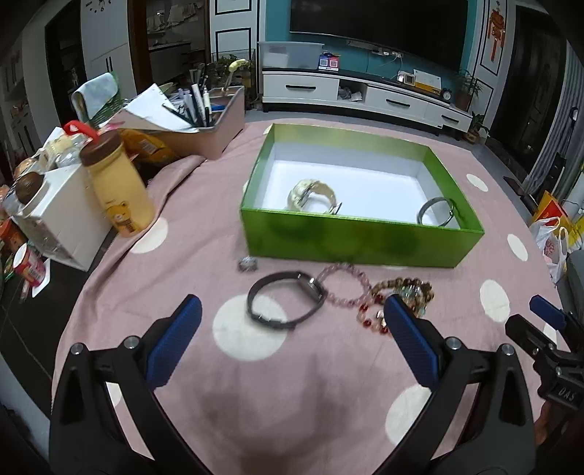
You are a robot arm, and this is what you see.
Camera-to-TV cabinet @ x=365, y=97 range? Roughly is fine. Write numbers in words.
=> One thousand five hundred thirty-four millimetres
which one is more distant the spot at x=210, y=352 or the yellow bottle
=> The yellow bottle
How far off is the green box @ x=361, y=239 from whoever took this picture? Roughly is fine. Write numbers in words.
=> Two hundred fourteen millimetres
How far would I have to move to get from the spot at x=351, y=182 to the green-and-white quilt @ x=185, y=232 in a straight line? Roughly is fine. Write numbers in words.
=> No green-and-white quilt in view
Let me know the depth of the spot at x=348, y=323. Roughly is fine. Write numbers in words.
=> Two hundred three millimetres
